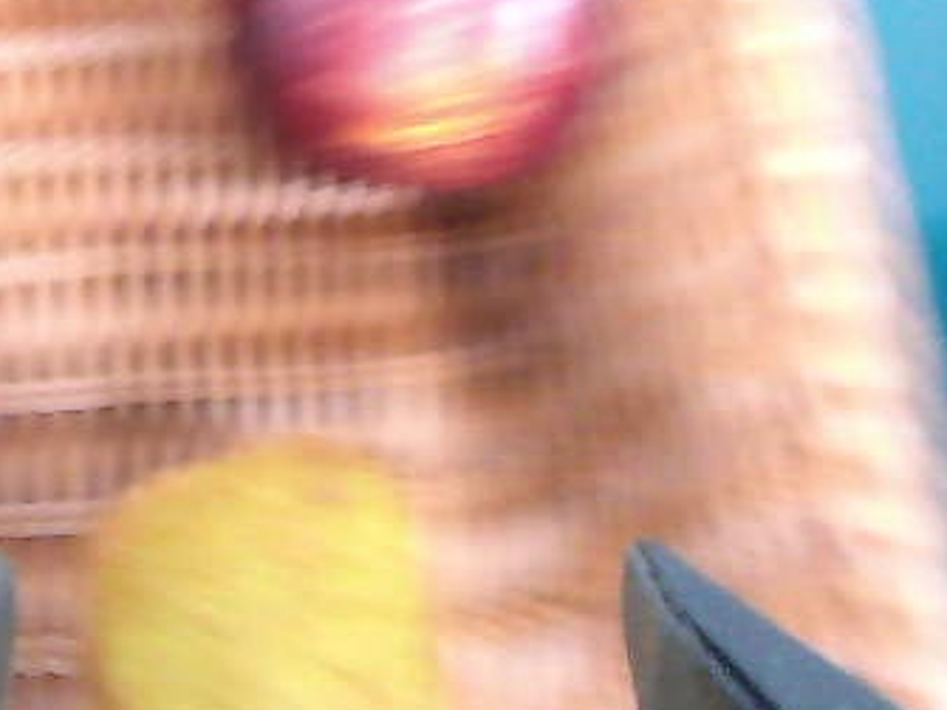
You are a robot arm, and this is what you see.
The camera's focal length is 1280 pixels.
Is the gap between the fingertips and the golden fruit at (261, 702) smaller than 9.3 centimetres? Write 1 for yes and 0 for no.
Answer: 1
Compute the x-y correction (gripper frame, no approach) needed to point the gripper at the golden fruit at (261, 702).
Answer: left 0.9 centimetres and down 3.8 centimetres
